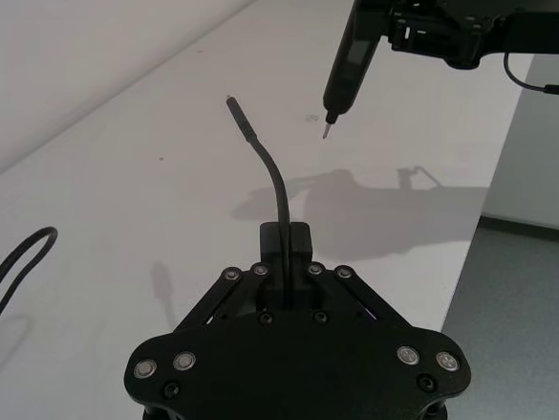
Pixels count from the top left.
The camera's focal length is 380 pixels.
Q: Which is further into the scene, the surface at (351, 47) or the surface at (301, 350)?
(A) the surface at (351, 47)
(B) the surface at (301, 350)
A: A
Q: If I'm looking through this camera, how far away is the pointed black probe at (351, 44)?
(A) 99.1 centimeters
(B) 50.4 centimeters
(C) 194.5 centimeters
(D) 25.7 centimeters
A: D
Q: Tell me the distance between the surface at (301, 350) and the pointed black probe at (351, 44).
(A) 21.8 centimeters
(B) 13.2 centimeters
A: A
